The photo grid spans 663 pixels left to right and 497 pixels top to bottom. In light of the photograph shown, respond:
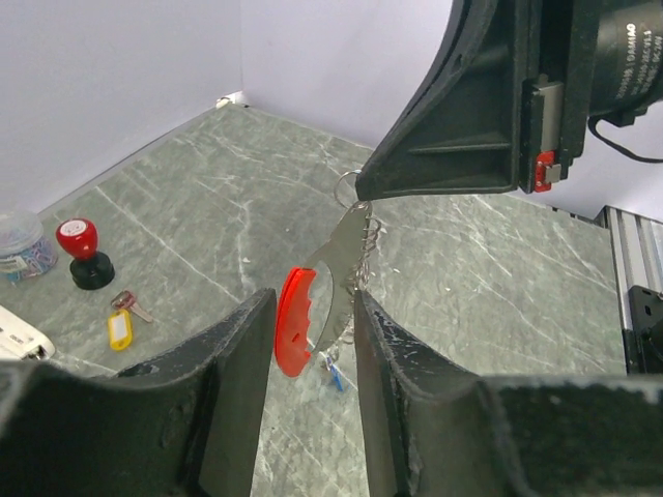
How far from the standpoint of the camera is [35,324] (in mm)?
402

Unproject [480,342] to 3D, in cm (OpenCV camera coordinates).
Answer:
(16.7, 10.2, 45.2)

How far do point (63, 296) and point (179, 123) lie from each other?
395mm

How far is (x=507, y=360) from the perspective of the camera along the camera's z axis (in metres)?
0.44

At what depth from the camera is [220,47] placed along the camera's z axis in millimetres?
722

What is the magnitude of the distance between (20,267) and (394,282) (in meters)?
0.41

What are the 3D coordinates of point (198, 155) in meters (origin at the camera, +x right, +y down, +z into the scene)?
(-0.209, -0.151, 0.641)

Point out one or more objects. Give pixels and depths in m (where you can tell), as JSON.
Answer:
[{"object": "keyring", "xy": [365, 239]}, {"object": "blue key", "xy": [335, 374], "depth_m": 0.404}]

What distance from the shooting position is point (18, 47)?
0.43 meters

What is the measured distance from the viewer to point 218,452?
3.10 inches

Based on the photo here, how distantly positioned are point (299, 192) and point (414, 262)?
202 millimetres

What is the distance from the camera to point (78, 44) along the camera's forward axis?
19.12 inches

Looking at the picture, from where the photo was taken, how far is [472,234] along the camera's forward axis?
0.58 metres

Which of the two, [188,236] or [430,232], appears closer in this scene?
[188,236]

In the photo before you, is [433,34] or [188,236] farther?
[433,34]

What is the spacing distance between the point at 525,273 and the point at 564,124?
413 millimetres

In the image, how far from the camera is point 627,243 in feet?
2.00

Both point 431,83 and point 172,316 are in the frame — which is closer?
point 431,83
